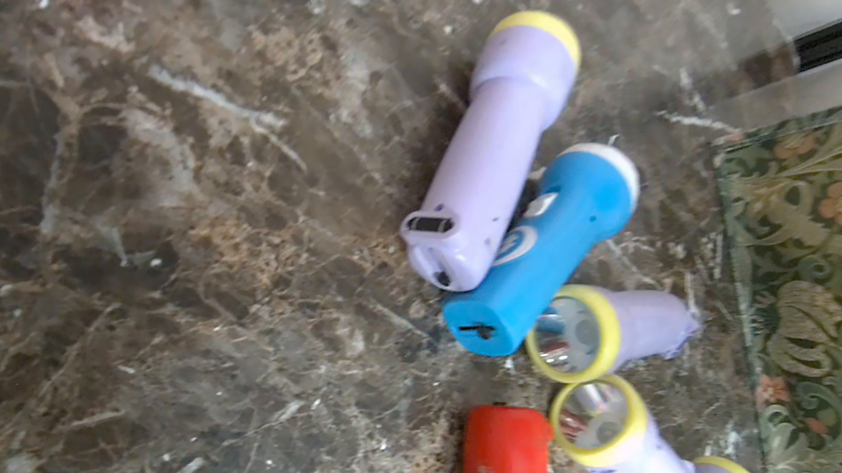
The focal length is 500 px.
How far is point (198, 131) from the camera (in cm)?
16.9
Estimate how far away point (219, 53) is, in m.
0.175
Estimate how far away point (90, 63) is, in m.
0.152
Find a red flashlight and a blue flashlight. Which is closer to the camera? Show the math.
Red flashlight: pixel (507, 433), depth ~ 20.9 cm
Blue flashlight: pixel (581, 210), depth ~ 23.4 cm
Comparison: 20.9 < 23.4
Closer: red flashlight
